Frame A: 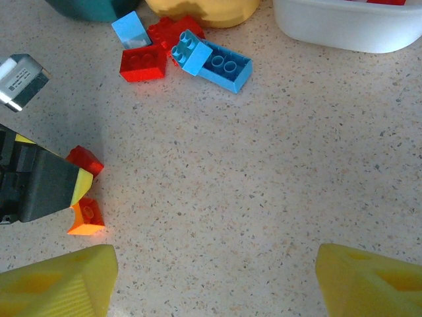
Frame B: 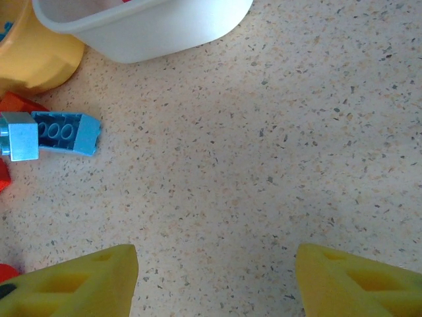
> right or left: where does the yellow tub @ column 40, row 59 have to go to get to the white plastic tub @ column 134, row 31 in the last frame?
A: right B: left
A
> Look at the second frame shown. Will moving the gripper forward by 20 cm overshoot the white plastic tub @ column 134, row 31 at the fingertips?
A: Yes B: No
A
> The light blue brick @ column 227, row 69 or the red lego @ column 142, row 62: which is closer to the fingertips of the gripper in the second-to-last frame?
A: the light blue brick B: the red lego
A
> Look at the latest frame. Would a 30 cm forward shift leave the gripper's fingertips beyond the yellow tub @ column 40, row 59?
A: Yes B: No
A
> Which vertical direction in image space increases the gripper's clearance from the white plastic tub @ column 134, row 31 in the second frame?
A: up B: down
B
